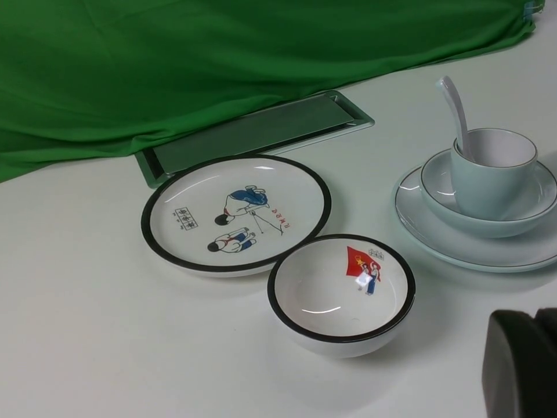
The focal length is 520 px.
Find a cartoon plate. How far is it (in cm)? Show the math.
Location: (242, 206)
Opposite edges: (141, 227), (330, 205)
Span in the image = √((330 − 141)² + (227 − 205)²) = 190 px
True span ≈ 19.0 cm
Distance = focal length × true span ÷ span in the image = 520 × 19.0 ÷ 190 = 52.0 cm
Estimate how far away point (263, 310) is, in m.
0.462
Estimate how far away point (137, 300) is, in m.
0.477
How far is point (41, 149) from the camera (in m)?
0.643
